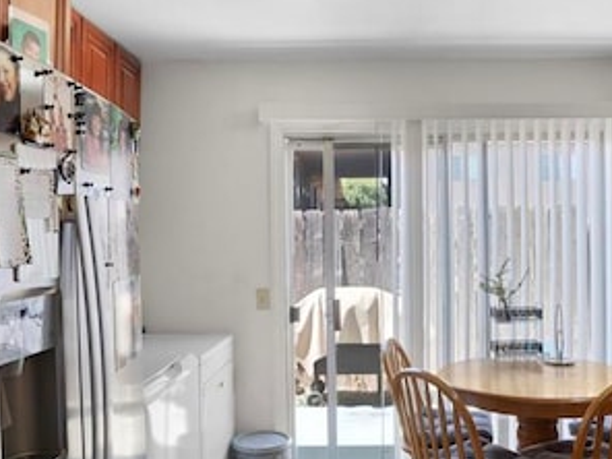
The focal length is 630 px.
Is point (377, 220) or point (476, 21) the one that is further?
point (377, 220)

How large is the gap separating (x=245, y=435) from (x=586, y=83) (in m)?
2.72

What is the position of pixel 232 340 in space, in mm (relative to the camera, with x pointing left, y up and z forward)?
(396, -612, 3561)

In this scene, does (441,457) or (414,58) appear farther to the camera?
(414,58)

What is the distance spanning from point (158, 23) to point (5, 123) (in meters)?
1.89

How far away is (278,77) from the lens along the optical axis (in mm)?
3580

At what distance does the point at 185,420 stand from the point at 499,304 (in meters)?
1.82

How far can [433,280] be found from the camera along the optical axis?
11.4ft

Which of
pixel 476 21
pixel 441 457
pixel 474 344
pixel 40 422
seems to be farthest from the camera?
pixel 474 344

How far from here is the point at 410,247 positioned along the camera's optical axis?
11.4 ft

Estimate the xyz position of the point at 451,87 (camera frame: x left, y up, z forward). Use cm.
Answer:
(-83, 80, 352)

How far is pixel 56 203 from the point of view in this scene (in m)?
1.42

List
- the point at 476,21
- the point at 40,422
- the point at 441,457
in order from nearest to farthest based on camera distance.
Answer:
the point at 40,422 < the point at 441,457 < the point at 476,21

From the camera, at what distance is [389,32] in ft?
10.1

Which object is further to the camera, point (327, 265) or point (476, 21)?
point (327, 265)

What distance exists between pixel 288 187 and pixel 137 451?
2008 millimetres

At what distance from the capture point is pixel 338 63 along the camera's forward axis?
3557 mm

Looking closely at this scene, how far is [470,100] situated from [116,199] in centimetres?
234

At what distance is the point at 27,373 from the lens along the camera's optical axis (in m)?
1.42

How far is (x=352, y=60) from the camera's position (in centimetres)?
354

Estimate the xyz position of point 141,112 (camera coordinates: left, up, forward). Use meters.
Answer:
(0.91, 0.65, 3.64)

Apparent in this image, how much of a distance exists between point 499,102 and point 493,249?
2.71 feet

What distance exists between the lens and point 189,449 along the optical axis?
8.30ft
